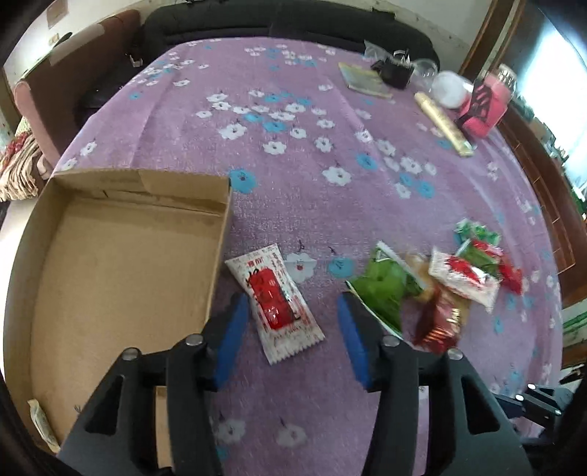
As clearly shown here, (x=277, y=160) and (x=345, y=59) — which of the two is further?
(x=345, y=59)

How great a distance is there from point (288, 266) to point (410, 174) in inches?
6.61

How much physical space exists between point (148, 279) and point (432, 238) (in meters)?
0.24

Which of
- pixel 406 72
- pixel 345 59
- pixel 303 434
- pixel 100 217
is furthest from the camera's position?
pixel 345 59

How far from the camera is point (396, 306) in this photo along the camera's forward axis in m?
0.12

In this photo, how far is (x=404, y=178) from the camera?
0.688 feet

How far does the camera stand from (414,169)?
0.22 m

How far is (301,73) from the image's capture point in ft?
0.95

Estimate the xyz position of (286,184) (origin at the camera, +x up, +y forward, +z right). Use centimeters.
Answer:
(4.4, 18.3, -0.6)

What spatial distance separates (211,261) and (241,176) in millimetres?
77

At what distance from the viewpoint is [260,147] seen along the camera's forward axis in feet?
0.65

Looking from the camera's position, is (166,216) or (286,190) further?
(286,190)

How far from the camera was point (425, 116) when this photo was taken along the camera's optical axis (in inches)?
11.71

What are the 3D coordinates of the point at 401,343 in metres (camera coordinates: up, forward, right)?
(-0.040, 0.072, 0.041)

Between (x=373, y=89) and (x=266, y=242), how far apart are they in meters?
0.32

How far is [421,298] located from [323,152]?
156 mm

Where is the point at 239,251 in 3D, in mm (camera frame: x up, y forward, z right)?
(-9, 154, -38)

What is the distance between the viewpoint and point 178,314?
0.414 ft

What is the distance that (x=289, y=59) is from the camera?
0.32 meters

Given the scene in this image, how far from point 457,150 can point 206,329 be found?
1.252ft

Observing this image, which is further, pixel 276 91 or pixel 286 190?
pixel 276 91

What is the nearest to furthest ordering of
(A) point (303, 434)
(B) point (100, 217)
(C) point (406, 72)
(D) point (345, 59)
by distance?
(A) point (303, 434) → (B) point (100, 217) → (C) point (406, 72) → (D) point (345, 59)

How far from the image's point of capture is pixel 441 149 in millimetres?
255
